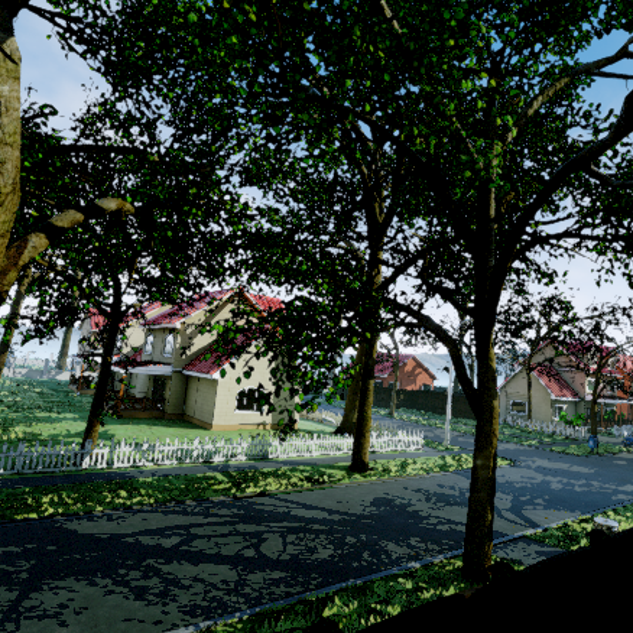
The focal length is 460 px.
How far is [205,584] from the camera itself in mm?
9971

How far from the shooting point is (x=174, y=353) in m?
32.6

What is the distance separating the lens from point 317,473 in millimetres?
20071

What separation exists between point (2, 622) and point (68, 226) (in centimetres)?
682

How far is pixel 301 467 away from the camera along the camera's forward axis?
20.8 m

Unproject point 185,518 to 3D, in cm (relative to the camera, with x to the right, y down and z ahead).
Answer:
(-369, 586, 1390)

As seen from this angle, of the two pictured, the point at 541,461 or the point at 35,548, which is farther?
the point at 541,461

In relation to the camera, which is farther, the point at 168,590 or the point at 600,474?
the point at 600,474

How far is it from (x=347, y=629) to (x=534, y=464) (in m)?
21.7

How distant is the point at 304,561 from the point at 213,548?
2316 mm

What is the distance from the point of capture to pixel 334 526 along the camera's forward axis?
45.2 ft

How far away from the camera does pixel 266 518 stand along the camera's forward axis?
1425 cm

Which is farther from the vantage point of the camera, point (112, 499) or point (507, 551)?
point (112, 499)

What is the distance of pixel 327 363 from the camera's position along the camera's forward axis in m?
10.6

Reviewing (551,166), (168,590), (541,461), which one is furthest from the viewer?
(541,461)

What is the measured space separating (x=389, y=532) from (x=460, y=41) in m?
12.6

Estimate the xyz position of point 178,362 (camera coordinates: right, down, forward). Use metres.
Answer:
(-9.09, 3.11, 32.51)

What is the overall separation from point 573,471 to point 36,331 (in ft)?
89.9

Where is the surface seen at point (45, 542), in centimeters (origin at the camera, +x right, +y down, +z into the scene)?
(-632, 537, 1173)

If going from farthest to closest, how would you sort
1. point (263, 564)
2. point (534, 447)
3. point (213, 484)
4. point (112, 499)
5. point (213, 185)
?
point (534, 447) > point (213, 484) > point (112, 499) > point (213, 185) > point (263, 564)

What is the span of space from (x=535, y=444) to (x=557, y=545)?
23.4 metres

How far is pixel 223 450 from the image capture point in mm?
22934

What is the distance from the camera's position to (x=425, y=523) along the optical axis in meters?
14.5
